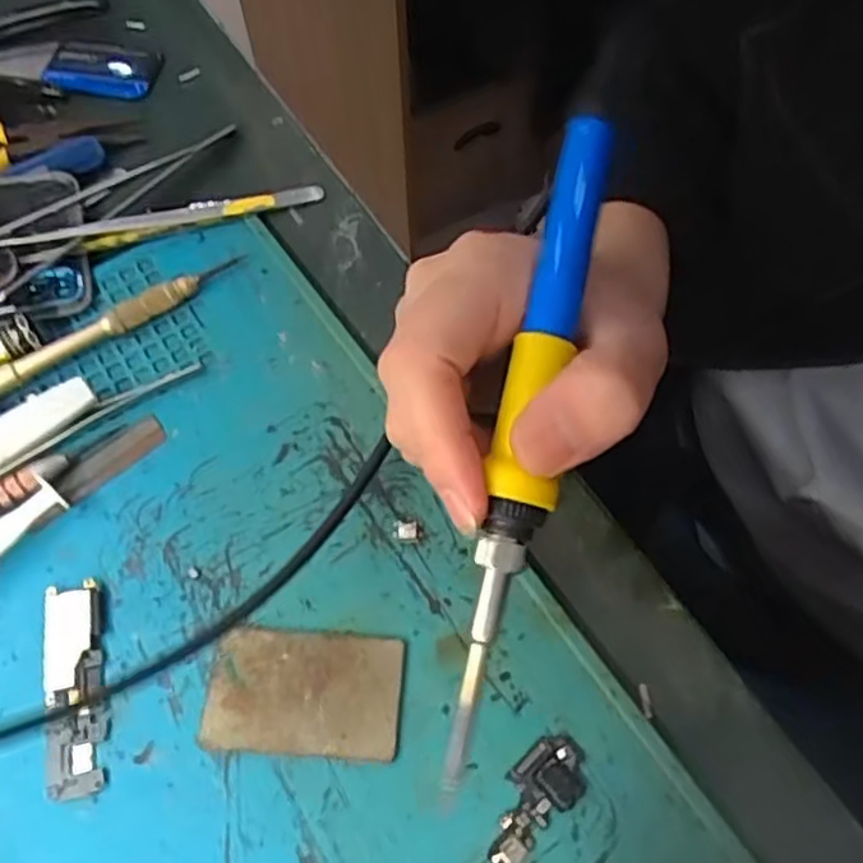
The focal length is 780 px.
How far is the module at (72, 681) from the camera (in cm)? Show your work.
Opposite edges: (72, 588), (80, 799)
Physical span ≈ 6.7 cm
Span in pixels = sqrt((80 - 72)^2 + (799 - 588)^2) = 211 px
Distance = focal length * physical span / span in pixels = 780 * 6.7 / 211 = 24.8 cm
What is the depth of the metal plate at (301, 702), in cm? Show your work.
Opposite edges: (207, 687), (401, 699)
Physical span ≈ 6.1 cm
Span in pixels = sqrt((401 - 207)^2 + (699 - 687)^2) = 194 px
Distance = focal length * physical span / span in pixels = 780 * 6.1 / 194 = 24.5 cm
